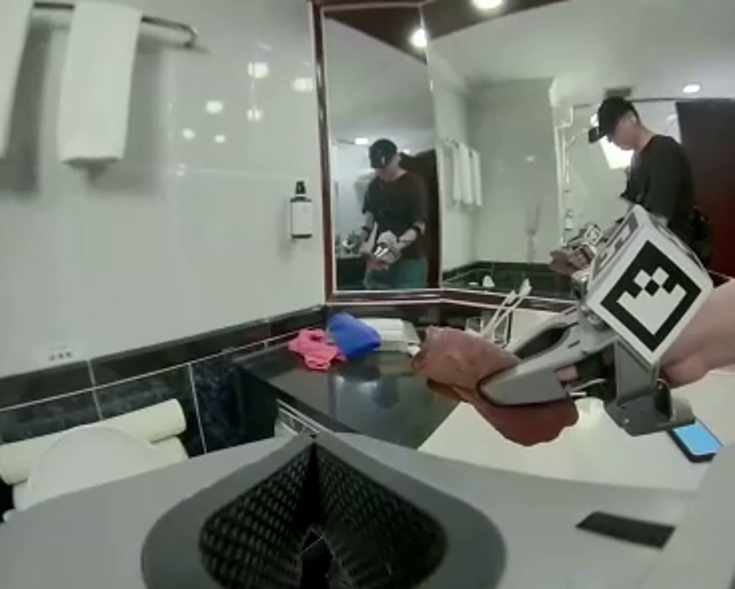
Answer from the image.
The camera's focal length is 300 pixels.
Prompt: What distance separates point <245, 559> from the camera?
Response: It's about 2.5 inches away.

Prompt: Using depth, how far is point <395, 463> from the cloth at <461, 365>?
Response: Best guess: 7.3 inches.

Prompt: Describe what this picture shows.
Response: In a bathroom with mirrors, a gripper with a black-and-white marker cube holds a reddish-brown cloth over the counter, and a person in a dark cap and top is reflected in the mirrors.

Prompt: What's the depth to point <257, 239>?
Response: It's 30.2 inches away.

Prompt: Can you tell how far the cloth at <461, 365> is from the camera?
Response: Somewhere near 10.2 inches.

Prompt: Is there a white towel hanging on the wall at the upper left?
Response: Yes, there is.

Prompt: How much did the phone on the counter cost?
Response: Can't tell from the photo.

